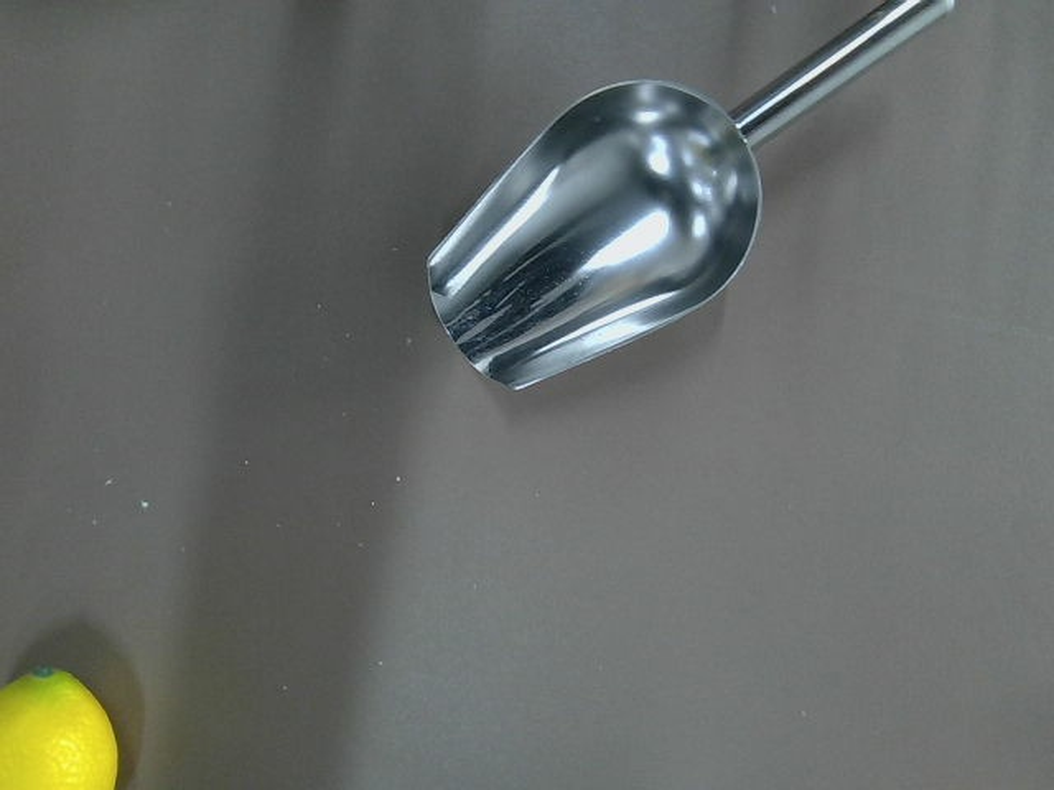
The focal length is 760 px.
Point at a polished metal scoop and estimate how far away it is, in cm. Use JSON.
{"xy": [610, 231], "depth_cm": 32.5}
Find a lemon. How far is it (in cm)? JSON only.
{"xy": [50, 731], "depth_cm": 31.3}
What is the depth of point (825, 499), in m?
0.354
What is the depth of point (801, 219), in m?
0.351
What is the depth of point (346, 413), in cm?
35.2
